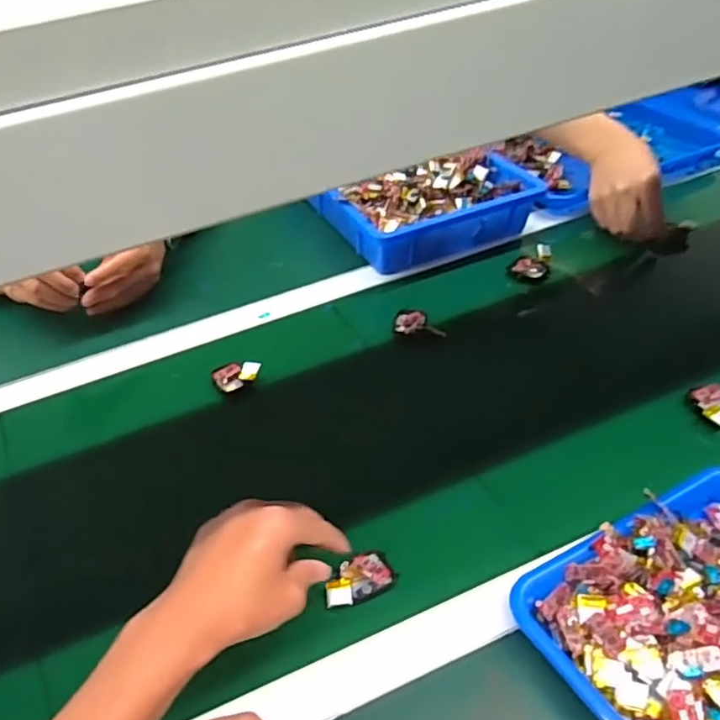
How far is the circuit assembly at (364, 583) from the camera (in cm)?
48.7
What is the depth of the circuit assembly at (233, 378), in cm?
66.2
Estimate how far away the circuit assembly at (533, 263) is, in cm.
74.8
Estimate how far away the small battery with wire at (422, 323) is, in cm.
69.3
